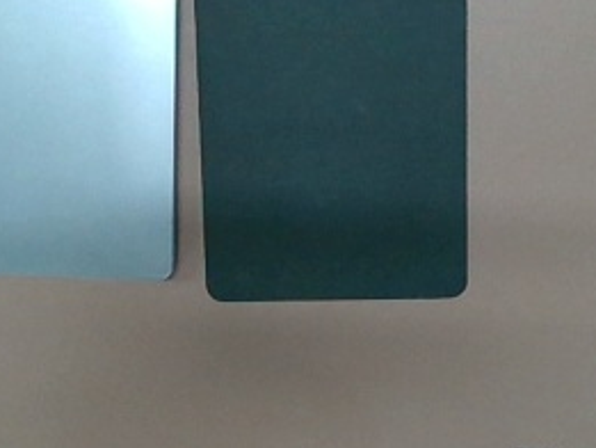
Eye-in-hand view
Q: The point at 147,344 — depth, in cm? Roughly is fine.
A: 57 centimetres
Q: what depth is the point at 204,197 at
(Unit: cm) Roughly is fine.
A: 55 centimetres
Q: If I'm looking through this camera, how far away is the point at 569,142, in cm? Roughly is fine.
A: 54 centimetres
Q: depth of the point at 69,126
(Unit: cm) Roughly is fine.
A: 53 centimetres
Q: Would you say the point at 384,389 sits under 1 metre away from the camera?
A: Yes
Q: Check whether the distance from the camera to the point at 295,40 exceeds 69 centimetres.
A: No
